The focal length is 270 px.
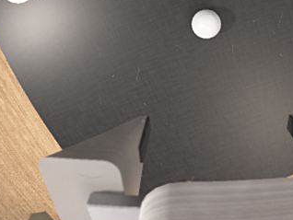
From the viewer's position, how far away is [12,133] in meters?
1.69

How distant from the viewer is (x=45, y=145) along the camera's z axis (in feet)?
5.51

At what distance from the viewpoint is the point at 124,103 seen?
1.465ft

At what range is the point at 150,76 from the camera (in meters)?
0.42

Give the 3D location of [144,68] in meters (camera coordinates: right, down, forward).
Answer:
(-0.004, -0.064, 0.411)

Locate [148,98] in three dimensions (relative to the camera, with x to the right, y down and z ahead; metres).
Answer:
(0.004, -0.019, 0.434)

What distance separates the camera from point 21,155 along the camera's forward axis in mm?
1770

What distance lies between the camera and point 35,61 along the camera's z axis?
43.5cm

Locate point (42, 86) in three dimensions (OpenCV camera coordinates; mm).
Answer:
(-187, -40, 456)

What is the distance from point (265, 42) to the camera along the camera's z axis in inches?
14.13

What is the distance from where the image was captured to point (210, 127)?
1.455 ft

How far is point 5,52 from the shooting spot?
43.6 cm
